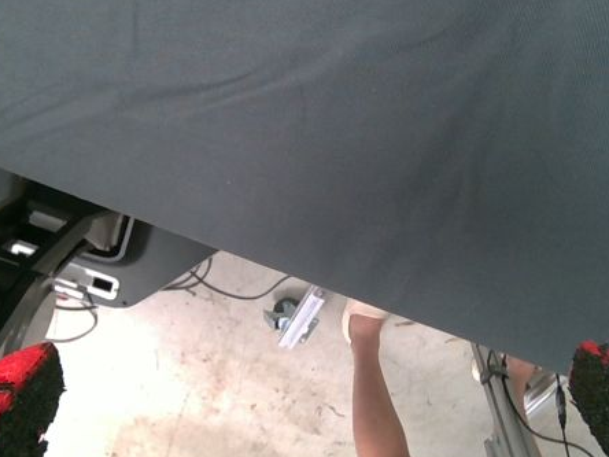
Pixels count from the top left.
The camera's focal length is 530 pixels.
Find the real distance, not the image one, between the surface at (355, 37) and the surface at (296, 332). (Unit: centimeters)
Around 132.5 centimeters.
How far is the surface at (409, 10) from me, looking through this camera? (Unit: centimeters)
The depth is 21.0 centimeters.
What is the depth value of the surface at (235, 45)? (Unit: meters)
Somewhere near 0.219 meters.
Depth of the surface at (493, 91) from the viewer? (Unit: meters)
That's 0.226 meters.
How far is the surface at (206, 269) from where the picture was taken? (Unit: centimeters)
The camera is 143.0 centimeters from the surface at (206, 269).
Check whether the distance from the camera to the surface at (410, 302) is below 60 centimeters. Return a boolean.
True
